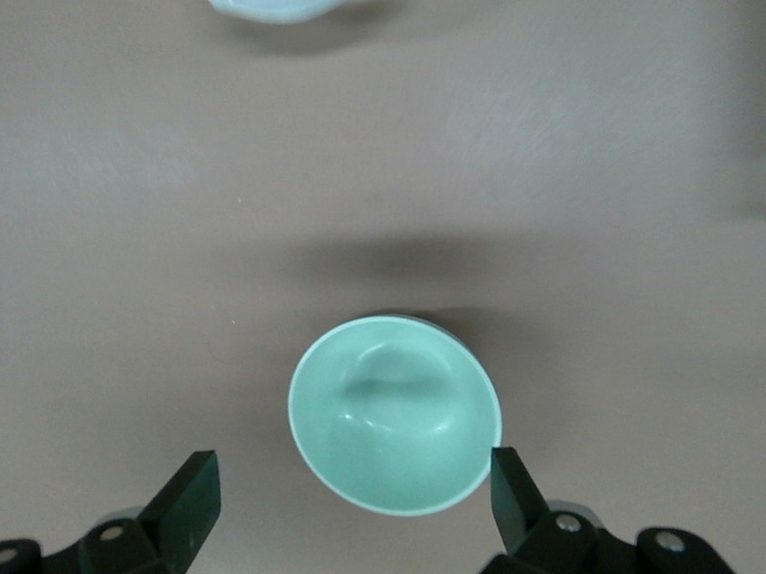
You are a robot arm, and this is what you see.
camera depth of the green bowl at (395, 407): 0.341 m
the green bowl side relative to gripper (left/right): Right
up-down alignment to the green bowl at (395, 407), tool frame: 0.048 m down
